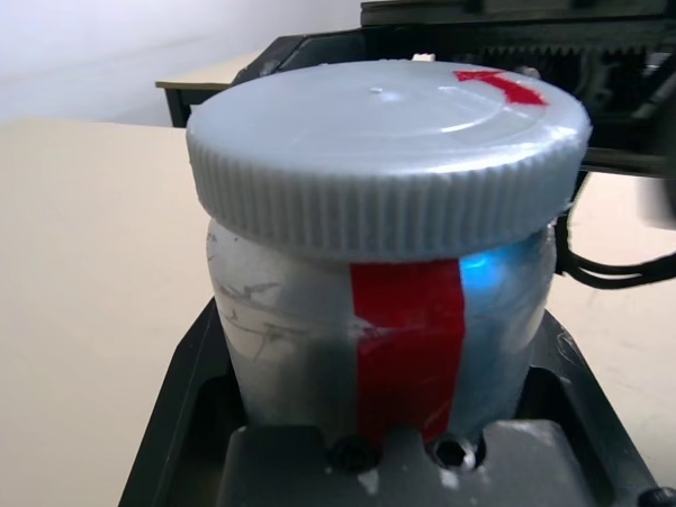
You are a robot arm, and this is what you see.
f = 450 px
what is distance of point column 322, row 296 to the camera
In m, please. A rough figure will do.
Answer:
0.06 meters
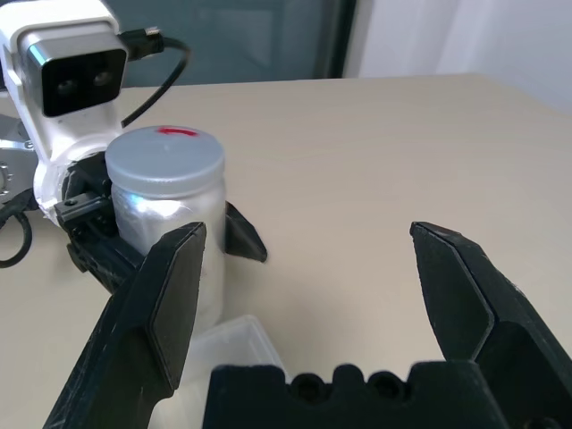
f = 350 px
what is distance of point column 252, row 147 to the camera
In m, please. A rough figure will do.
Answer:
0.51 meters
